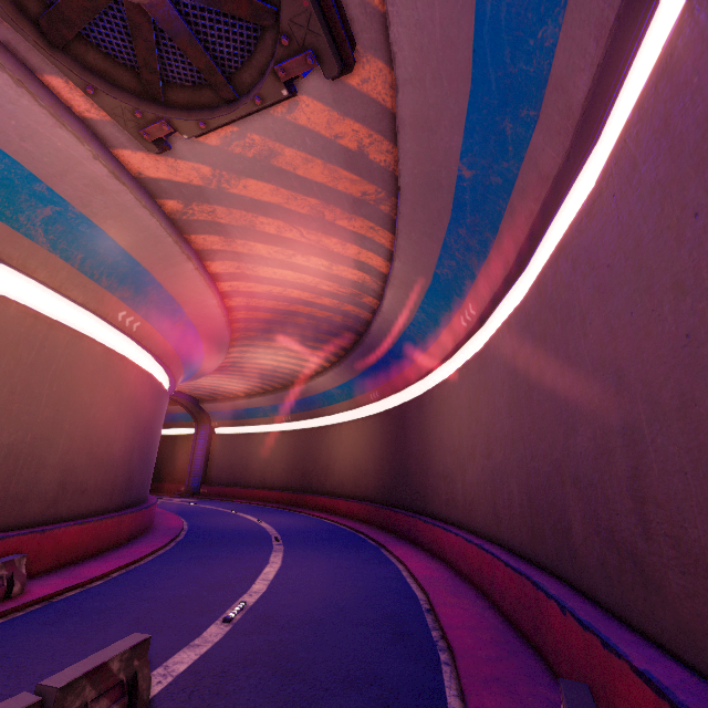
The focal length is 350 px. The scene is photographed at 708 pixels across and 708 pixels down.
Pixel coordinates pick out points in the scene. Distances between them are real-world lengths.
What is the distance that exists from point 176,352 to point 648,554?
20405mm

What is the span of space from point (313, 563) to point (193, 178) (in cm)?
1424

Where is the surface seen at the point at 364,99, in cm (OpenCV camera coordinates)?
(25, -612, 849)

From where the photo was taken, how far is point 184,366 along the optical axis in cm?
2236

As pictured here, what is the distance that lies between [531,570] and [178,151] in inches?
558

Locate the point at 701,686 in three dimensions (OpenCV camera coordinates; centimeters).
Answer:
(347, 331, 353)

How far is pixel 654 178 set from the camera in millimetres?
4129

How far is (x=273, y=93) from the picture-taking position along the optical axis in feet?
24.8

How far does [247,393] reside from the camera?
40531mm

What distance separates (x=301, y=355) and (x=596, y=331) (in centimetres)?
2367

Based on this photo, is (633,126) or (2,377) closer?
(633,126)

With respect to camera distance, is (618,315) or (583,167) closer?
(618,315)

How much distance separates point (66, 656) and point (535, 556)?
380 inches

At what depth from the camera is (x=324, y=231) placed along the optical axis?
1354 centimetres

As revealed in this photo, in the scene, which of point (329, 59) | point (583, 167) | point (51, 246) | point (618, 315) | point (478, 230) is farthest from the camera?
point (51, 246)

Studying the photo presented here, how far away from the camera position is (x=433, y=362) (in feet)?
57.5

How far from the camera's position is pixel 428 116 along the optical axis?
773 cm

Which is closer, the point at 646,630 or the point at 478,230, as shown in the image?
the point at 646,630

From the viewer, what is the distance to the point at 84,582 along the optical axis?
10148 mm

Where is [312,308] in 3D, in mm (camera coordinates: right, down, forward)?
(-2336, -2586, 19938)

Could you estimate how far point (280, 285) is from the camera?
1764cm

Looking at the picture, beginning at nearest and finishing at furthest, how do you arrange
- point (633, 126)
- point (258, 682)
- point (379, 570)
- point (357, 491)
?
point (633, 126)
point (258, 682)
point (379, 570)
point (357, 491)

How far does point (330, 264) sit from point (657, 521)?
1368 centimetres
